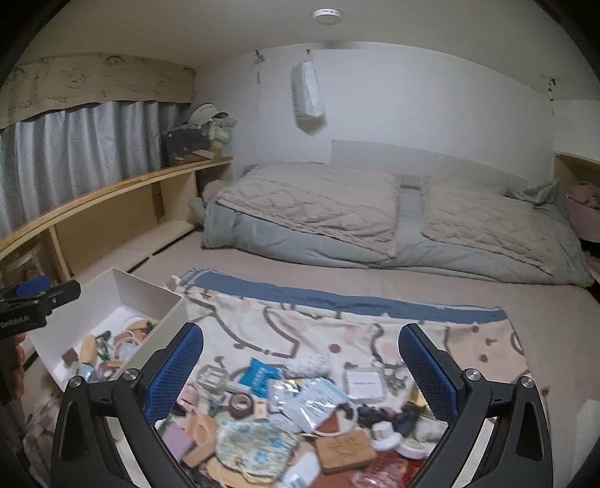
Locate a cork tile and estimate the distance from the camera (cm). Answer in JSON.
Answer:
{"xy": [345, 451], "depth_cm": 23.1}

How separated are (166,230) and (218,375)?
82.9cm

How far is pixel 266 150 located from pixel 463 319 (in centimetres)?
115.3

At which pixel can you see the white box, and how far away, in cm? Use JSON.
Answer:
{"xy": [143, 285], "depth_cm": 43.3}

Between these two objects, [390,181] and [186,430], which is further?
[390,181]

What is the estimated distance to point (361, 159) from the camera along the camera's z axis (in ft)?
3.37

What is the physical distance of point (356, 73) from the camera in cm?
83.2

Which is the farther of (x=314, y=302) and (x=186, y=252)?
(x=186, y=252)

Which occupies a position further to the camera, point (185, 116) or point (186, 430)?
point (185, 116)

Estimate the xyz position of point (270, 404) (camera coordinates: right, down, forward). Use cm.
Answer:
(-5.0, 23.6, 32.1)

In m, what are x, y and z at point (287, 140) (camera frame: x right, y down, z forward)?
(-0.073, -0.609, 1.084)

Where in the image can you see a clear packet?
(315, 402)

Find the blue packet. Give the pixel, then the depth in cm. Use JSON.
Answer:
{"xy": [259, 375], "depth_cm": 37.1}

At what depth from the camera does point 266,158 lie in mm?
1154

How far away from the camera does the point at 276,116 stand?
103.5 centimetres

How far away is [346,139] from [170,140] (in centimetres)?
91.8

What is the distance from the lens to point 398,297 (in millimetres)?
621

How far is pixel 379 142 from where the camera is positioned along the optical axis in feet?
3.20

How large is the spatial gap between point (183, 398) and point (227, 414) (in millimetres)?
78

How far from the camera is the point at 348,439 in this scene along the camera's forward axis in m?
0.26

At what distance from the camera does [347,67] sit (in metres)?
0.82
